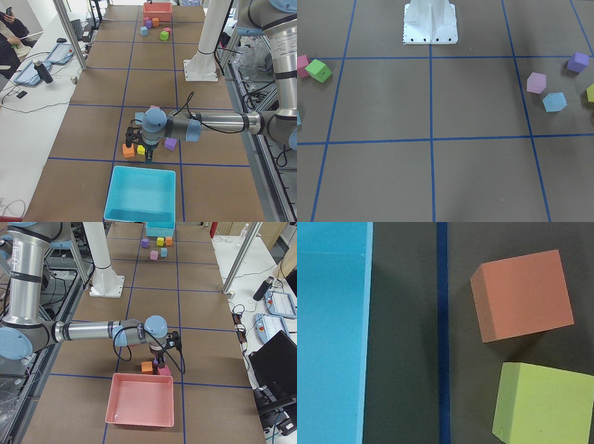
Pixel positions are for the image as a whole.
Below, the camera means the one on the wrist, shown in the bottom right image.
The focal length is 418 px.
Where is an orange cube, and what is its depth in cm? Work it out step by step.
Location: (522, 294)
Endpoints: (512, 257), (529, 334)
Apparent size = √((529 - 512)² + (334 - 257)²) = 79 px
Actual size ≈ 6.1 cm
Distance from the camera = focal length · actual size / apparent size = 418 · 6.1 / 79 = 32.3 cm
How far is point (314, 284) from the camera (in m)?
0.37
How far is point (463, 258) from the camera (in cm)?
38.3
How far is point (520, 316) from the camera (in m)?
0.32
